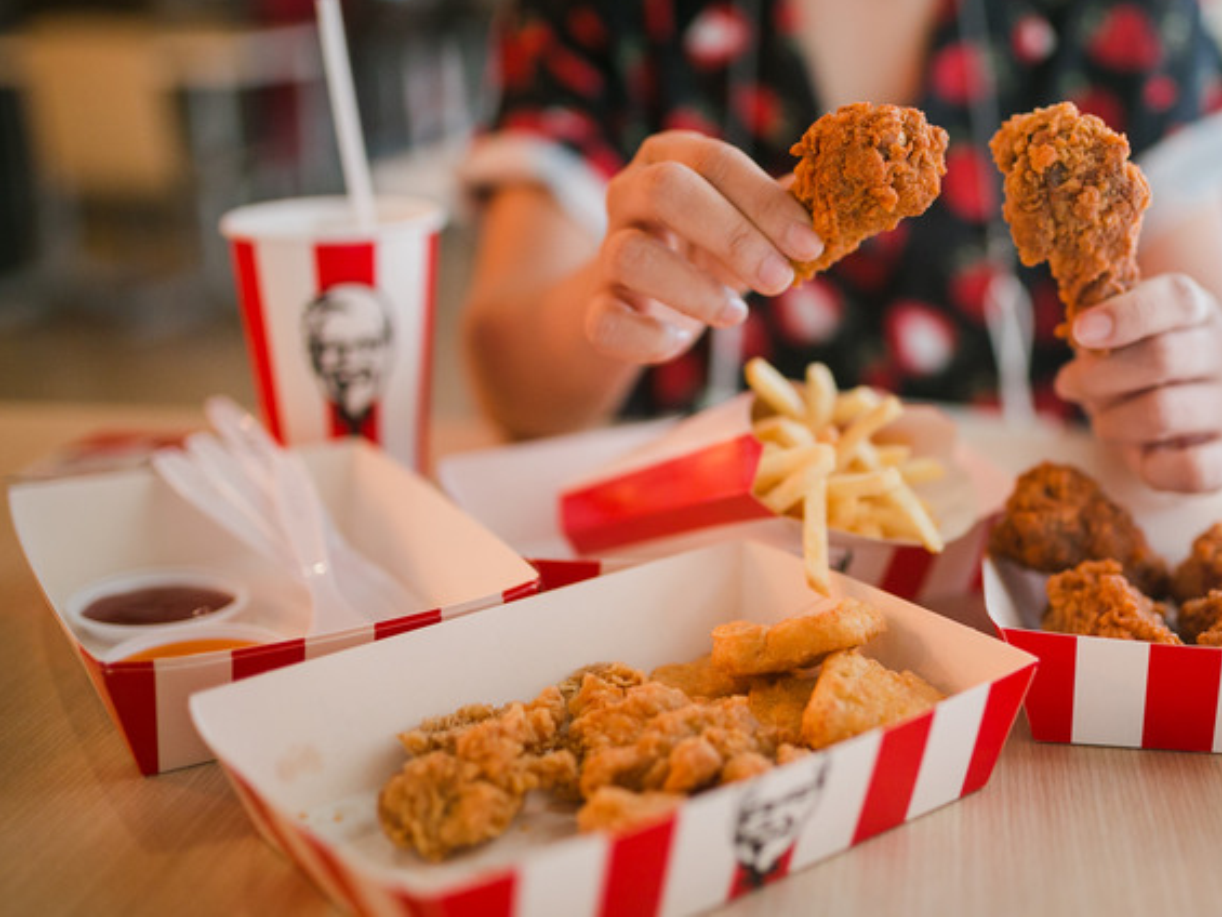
Q: Length of the cardboard tray seen at (x=710, y=498) (centimetres)? No need to be exact. Tell me briefly.
A: About 20 cm, I think.
Q: Length of the kfc paper cup (centimetres)? No need to be exact. Tell me briefly.
A: About 11 cm, I think.
Q: What's the depth of the drinking straw in this frame (centimetres)? No need to be exact. Tell me briefly.
A: 68 cm, roughly.
